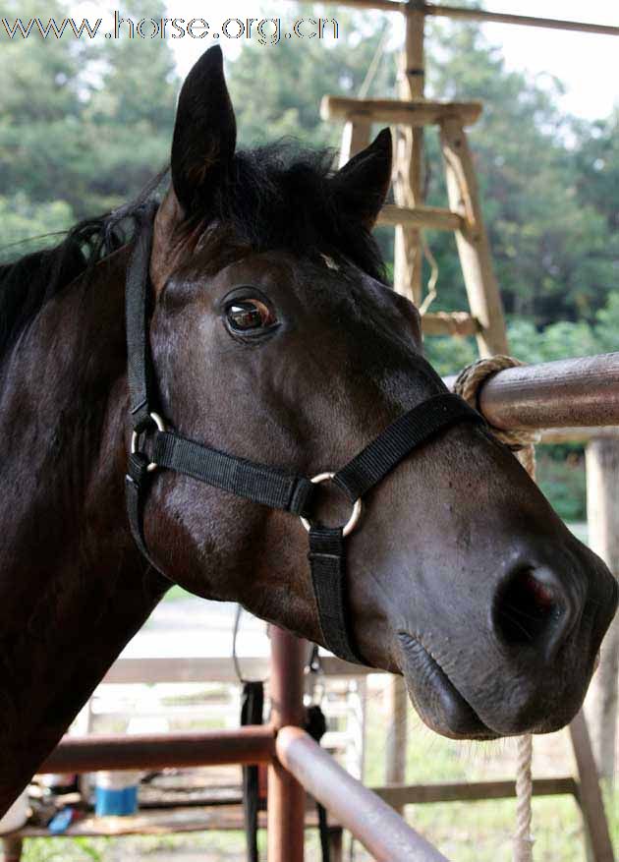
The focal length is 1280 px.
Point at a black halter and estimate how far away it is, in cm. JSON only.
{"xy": [263, 475], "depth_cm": 129.0}
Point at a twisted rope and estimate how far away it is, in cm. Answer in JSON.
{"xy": [525, 456], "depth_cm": 145.8}
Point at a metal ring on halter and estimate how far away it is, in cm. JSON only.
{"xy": [355, 507], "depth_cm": 124.4}
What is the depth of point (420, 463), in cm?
123.0
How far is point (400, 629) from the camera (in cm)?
121.3
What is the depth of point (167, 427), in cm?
135.8
